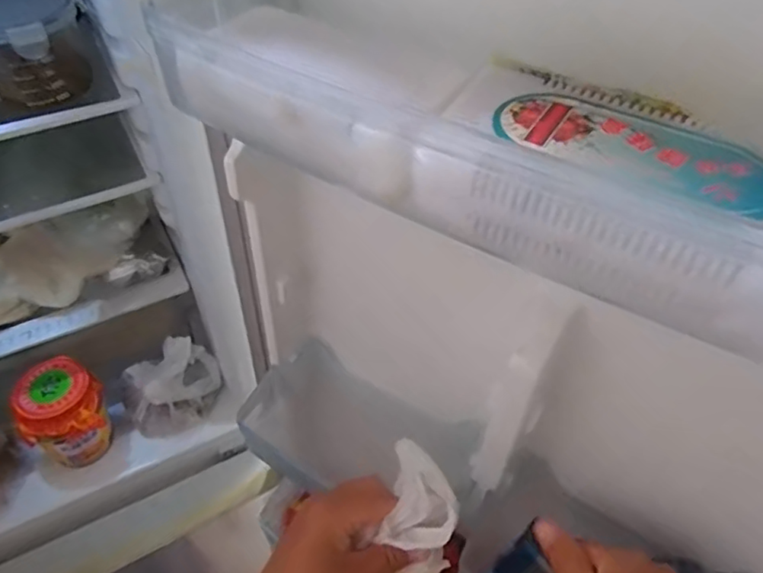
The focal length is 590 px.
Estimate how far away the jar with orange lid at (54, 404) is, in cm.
72.9
